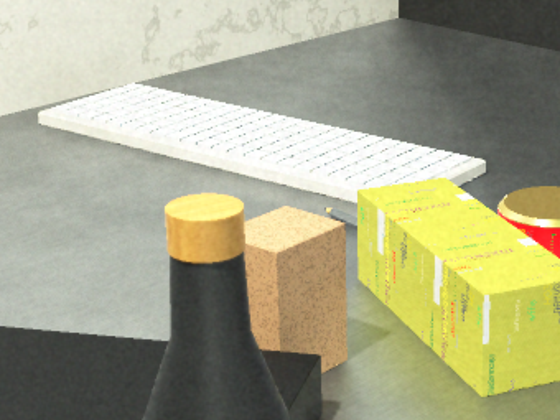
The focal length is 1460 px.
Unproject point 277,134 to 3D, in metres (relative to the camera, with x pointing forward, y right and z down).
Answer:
(1.364, -0.002, -0.070)

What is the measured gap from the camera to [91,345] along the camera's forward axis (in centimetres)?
89.6

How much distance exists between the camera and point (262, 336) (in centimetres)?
90.7

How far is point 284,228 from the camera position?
0.914 metres

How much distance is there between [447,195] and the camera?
1039 millimetres

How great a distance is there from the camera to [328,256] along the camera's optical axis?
91.5 cm

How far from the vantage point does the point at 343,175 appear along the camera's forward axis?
125.0 cm

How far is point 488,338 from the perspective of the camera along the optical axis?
0.885 meters

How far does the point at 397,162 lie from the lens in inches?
50.38

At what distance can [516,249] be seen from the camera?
93.9cm

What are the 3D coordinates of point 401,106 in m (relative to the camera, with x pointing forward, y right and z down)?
(1.501, 0.124, -0.107)
